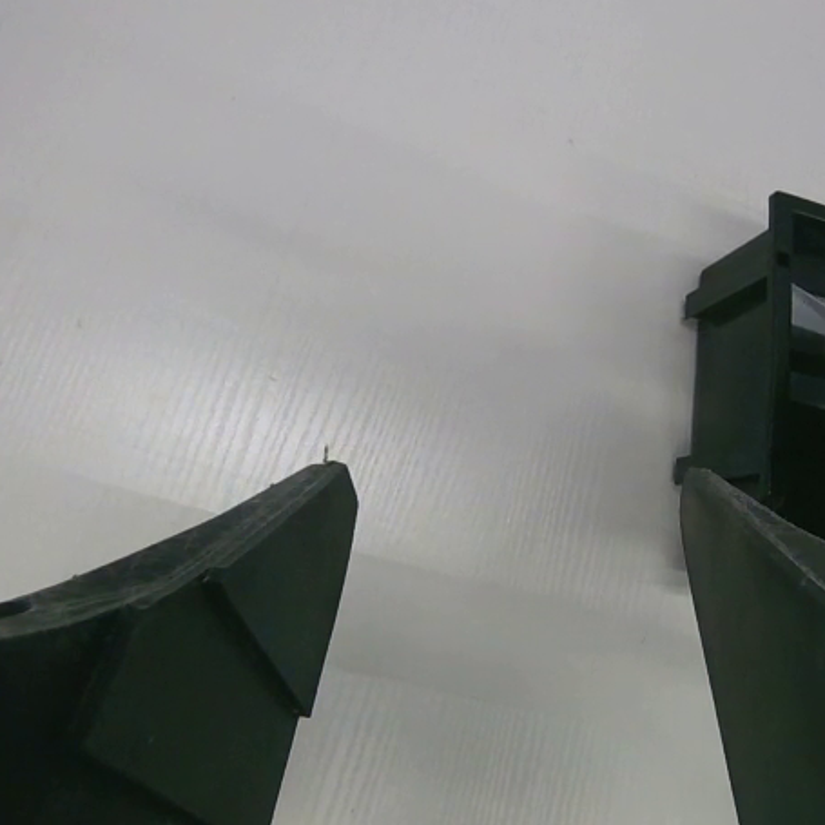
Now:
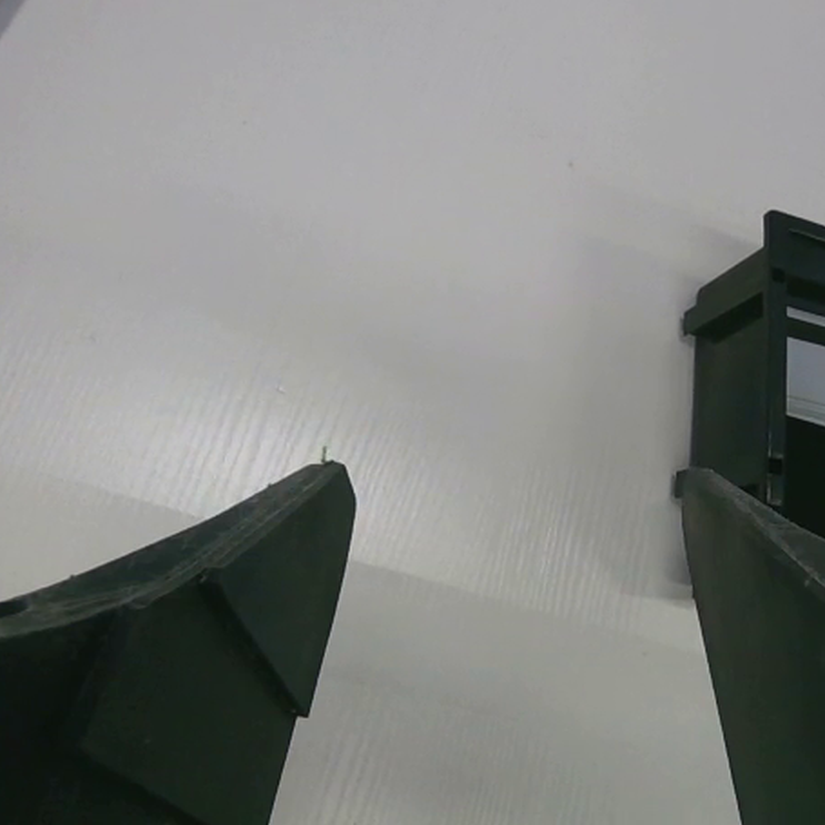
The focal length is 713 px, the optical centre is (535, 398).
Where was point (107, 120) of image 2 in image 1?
[91, 97]
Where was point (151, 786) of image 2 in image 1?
on the gripper
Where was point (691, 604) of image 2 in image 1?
[689, 595]
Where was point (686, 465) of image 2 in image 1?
[687, 451]
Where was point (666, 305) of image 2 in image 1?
[668, 287]
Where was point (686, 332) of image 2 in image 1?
[688, 316]
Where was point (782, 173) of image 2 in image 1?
[788, 149]
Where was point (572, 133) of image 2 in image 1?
[572, 109]
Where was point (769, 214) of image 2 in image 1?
[775, 196]
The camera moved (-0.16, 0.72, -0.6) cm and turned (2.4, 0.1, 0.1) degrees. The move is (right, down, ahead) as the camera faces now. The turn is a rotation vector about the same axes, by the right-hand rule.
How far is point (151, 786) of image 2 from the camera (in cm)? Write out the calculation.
Same point in image 1: it moves with the camera, so can't triangulate
Depth by eye ~ 7.6 cm
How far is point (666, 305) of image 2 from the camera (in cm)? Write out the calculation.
Same point in image 1: (668, 287)
Lens distortion: small
Corrected for the turn = (668, 287) rotated by (-2.4, -0.1, -0.1) degrees = (666, 317)
Parallax in y = 317 - 305 = 12 px
Pixels from centre = 317 - 398 = -81 px
Depth = (focal length * move down - pixels from centre * move ahead) / parallax = (713 * 0.72 - (-81) * (-0.6)) / 12 = (513.36 - 48.6) / 12 = 464.76 / 12 = 38.7 cm
